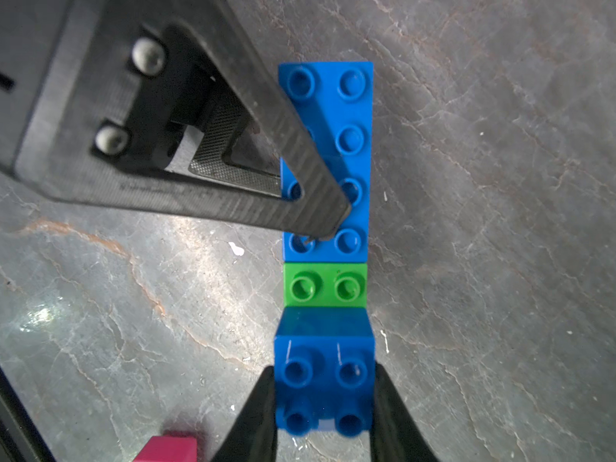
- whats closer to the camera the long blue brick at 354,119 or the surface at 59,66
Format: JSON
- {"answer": "surface at 59,66"}
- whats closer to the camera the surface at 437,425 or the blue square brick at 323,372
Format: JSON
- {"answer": "blue square brick at 323,372"}
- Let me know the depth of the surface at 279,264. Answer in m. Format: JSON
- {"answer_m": 0.176}
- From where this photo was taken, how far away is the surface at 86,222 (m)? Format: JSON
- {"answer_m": 0.185}
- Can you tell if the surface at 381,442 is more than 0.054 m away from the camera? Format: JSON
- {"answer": true}
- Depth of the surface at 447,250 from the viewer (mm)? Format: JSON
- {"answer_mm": 166}
